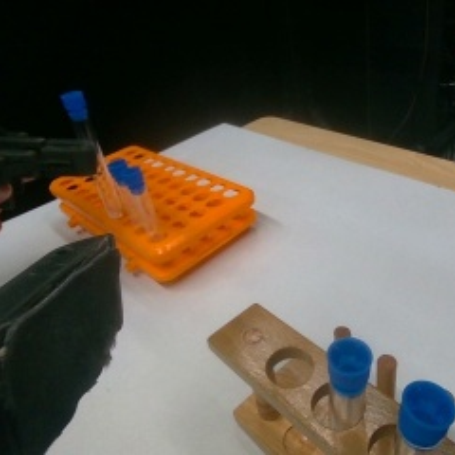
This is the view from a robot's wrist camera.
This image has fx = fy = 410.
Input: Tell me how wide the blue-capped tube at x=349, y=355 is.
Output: about 1.3 centimetres
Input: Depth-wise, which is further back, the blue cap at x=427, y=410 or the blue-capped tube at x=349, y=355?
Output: the blue-capped tube
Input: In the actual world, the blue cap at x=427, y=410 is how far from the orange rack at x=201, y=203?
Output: about 31.1 centimetres
